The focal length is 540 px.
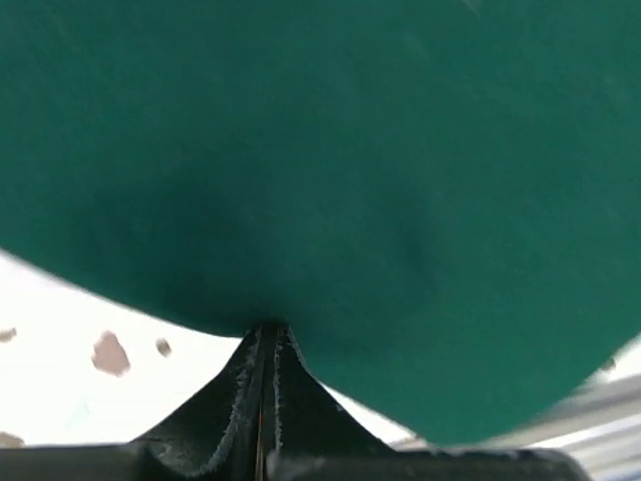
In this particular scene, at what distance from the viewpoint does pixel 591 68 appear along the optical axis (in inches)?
5.57

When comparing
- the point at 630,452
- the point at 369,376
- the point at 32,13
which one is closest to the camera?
the point at 32,13

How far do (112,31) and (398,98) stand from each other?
0.069 m

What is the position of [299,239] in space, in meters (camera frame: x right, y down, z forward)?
(-0.006, 0.000, 0.145)

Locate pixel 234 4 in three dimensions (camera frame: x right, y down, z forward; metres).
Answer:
(-0.019, -0.053, 0.119)

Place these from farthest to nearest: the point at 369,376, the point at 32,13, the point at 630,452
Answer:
1. the point at 630,452
2. the point at 369,376
3. the point at 32,13

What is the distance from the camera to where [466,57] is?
0.442 ft

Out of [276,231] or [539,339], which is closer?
[276,231]

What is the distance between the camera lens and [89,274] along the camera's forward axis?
0.459 ft

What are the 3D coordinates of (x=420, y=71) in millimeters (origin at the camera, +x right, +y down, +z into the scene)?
(25, -42, 134)

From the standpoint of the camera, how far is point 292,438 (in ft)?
0.249

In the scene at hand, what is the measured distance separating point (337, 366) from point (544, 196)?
7.8cm

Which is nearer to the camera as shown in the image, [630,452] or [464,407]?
[464,407]

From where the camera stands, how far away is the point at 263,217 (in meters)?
0.141

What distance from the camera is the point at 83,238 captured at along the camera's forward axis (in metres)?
0.135

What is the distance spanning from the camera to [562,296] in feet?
0.553

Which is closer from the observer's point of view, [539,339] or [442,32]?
[442,32]

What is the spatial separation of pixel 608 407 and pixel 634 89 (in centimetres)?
19.8

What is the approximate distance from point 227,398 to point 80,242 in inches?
2.69

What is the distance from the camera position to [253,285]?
14.8 cm

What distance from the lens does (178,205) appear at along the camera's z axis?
0.447ft

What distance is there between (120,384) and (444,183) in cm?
12.9

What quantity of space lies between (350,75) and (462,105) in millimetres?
31
